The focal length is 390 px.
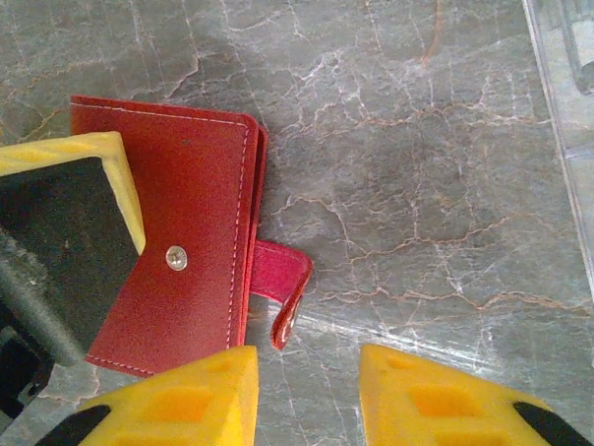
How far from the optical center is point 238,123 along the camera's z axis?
12.2 centimetres

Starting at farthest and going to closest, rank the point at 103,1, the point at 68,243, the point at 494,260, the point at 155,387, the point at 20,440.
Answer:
the point at 20,440 → the point at 103,1 → the point at 494,260 → the point at 68,243 → the point at 155,387

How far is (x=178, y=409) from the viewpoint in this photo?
0.242 feet

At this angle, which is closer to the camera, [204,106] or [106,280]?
[106,280]

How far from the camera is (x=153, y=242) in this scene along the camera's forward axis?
0.14m

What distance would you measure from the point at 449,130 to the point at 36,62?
6.36 inches

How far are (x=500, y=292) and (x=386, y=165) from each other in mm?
55

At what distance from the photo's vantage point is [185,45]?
0.443 ft

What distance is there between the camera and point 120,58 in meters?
0.14

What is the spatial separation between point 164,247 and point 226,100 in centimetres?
5.6

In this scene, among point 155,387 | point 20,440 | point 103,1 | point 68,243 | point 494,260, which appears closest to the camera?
point 155,387

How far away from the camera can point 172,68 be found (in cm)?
13.8

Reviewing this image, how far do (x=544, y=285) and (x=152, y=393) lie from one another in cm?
11.4

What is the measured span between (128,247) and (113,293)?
0.01 metres

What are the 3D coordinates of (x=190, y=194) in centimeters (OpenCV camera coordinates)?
(-3.6, -1.0, 13.1)

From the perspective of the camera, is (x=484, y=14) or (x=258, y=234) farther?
(x=258, y=234)

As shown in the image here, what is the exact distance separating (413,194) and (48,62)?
151 mm

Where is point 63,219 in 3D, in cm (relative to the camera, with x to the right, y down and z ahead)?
(-5.6, -0.1, 9.3)

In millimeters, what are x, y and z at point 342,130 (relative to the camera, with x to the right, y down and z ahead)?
(15, -30, 125)

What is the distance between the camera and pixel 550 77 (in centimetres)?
10.4

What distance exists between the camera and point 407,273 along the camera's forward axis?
0.426 ft

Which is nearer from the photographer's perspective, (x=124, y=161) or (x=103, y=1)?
(x=124, y=161)

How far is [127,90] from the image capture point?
0.480 ft
